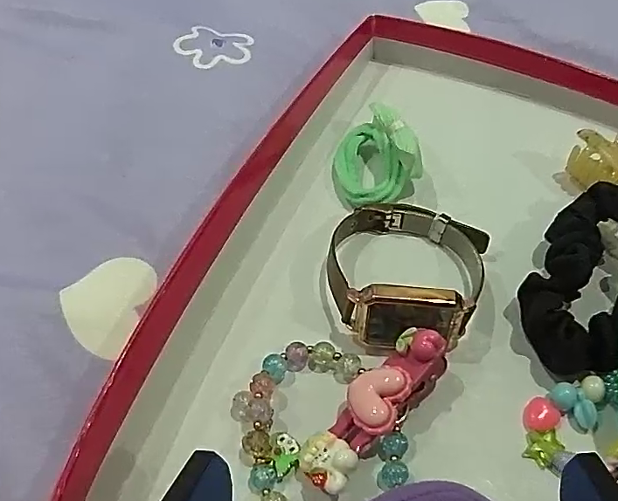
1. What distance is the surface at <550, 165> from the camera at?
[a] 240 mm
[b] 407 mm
a
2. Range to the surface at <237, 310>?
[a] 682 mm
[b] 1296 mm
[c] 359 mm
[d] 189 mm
d
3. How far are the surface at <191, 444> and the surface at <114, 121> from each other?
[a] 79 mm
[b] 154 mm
b
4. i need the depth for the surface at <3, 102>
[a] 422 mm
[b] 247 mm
b
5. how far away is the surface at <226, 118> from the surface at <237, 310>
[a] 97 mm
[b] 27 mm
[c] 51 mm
a
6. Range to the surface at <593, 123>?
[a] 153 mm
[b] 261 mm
b
